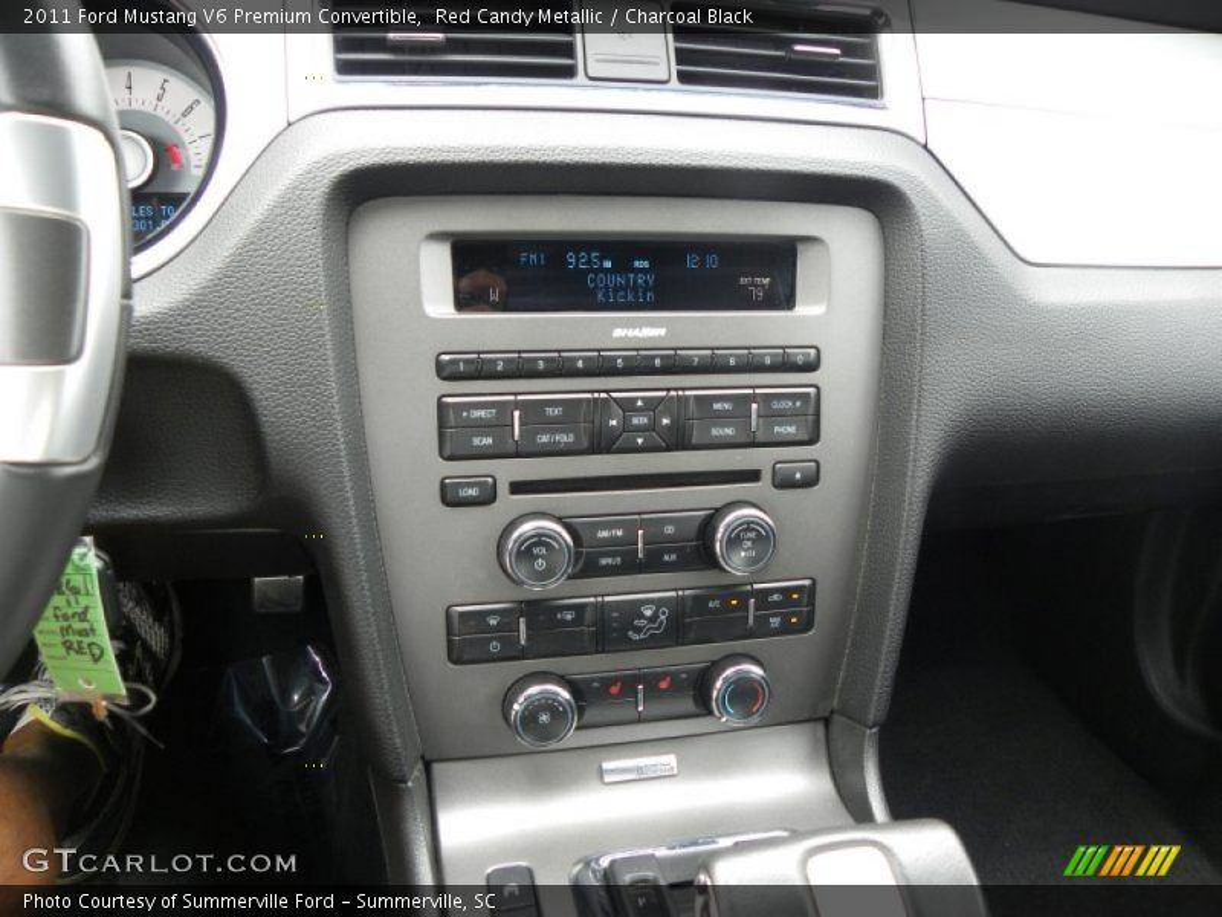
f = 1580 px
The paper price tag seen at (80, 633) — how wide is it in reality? 3.5 cm
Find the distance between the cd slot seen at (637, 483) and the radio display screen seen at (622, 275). 10.6 cm
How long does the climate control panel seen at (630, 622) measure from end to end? 18.8 cm
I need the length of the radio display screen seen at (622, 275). 16.7 cm
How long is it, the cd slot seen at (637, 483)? 12.7 cm
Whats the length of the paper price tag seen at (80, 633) 7.5 cm
